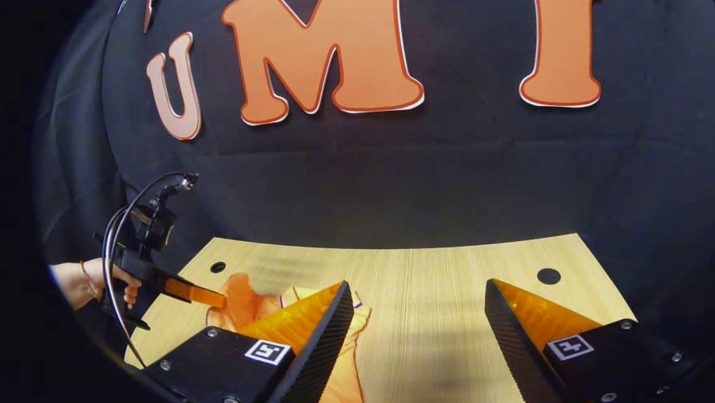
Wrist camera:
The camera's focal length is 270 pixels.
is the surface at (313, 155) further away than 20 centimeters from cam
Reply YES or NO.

YES.

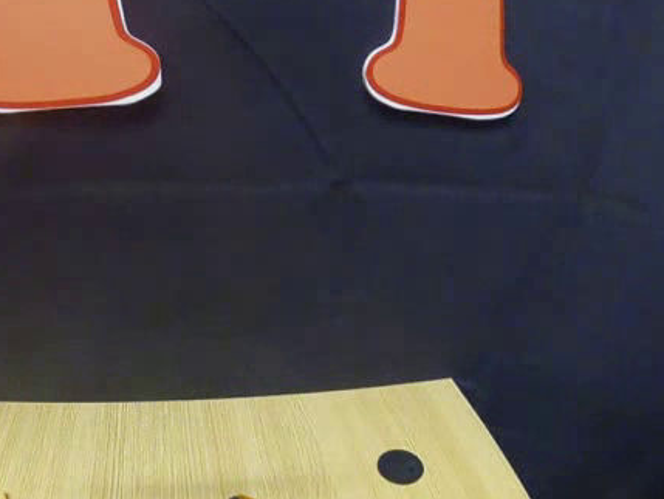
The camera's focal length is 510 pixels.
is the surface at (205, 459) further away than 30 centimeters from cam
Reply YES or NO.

YES.

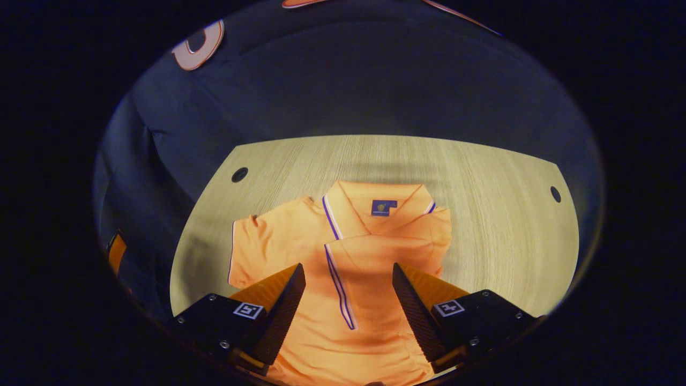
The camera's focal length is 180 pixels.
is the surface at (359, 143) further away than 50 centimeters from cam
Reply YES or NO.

NO.

